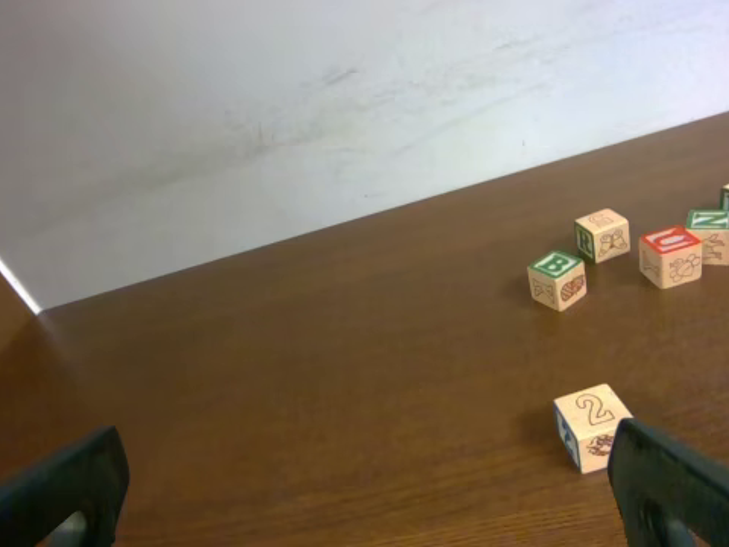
Is it untrue that the red-faced cube at x=669, y=248 is not right of the pale block at x=558, y=272?
yes

To tow the red-faced cube at x=669, y=248 over to the pale block at x=558, y=272, which way should the robot drag it, right or left?
left

If I push the number block at x=602, y=228 from its right side, will it move away from the centre or toward the centre of the photo?
toward the centre

